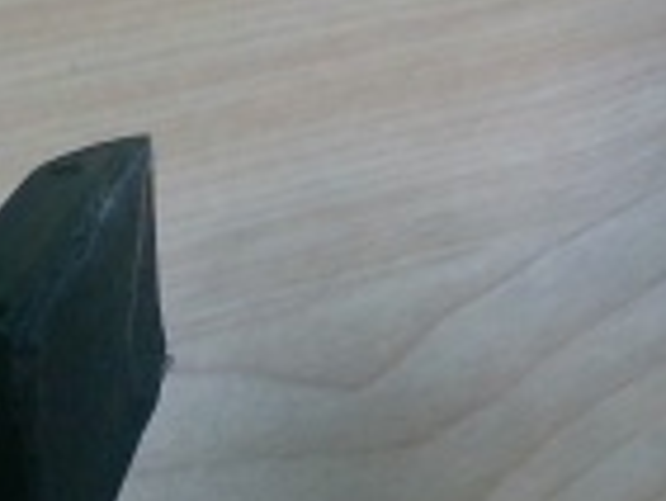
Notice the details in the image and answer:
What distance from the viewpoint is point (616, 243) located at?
0.542 feet

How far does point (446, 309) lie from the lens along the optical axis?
158 millimetres

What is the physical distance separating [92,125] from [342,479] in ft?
0.236

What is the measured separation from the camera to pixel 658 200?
170mm

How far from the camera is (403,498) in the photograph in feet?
0.474

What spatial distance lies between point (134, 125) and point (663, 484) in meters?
0.100

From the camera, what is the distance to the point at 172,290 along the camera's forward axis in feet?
0.517

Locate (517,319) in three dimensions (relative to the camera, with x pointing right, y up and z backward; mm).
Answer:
(28, -10, -158)

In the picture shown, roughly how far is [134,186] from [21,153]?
0.076 metres

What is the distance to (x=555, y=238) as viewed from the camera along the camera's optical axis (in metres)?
0.165

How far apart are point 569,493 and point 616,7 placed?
93 mm

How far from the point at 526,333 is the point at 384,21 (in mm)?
64

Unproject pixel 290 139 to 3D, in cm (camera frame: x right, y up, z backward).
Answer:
(-0.7, 1.9, -17.2)

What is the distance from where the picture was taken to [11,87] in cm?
17.4

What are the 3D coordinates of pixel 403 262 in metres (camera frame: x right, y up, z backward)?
(0.011, -0.002, -0.162)

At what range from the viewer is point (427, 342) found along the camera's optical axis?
0.156 meters

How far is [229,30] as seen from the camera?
0.599ft
